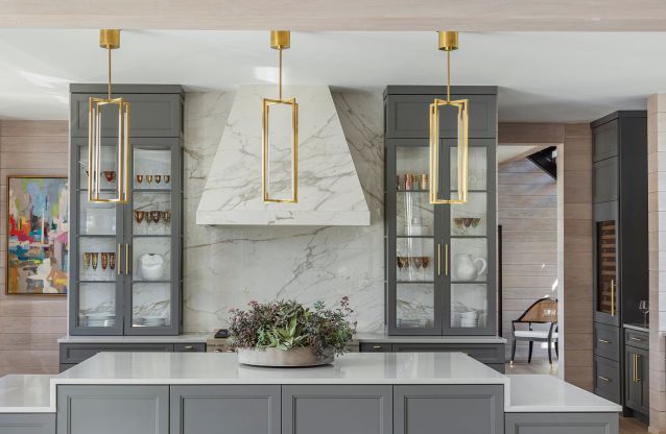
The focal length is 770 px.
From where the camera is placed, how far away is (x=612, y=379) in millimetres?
6912

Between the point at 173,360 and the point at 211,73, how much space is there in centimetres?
222

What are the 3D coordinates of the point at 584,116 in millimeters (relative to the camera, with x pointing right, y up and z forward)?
(2274, 912, 7086)

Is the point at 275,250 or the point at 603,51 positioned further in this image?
the point at 275,250

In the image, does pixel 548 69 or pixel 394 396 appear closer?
pixel 394 396

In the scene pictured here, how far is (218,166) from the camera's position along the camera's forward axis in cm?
567

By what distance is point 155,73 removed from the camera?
5.41 meters

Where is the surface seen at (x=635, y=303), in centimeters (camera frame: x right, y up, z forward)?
(263, -75, 680)

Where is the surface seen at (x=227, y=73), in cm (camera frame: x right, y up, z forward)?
(-75, 102, 543)

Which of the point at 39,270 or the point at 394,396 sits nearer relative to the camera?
the point at 394,396

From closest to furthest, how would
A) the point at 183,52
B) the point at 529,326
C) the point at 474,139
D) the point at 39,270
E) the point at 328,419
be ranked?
1. the point at 328,419
2. the point at 183,52
3. the point at 474,139
4. the point at 39,270
5. the point at 529,326

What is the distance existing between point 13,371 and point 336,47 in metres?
4.48

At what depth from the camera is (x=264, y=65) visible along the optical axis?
17.2 ft

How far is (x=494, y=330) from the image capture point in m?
5.83

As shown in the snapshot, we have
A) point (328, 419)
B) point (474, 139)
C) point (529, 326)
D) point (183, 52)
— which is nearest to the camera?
point (328, 419)

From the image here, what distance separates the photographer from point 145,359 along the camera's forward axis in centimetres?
415

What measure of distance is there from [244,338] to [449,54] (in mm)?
2163

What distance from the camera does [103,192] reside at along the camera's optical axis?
5.76 metres

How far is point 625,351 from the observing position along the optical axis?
671cm

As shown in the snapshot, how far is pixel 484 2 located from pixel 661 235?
3.91 m

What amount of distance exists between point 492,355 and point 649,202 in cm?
183

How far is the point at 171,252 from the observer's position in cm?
576

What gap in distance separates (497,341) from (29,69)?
3.84 m
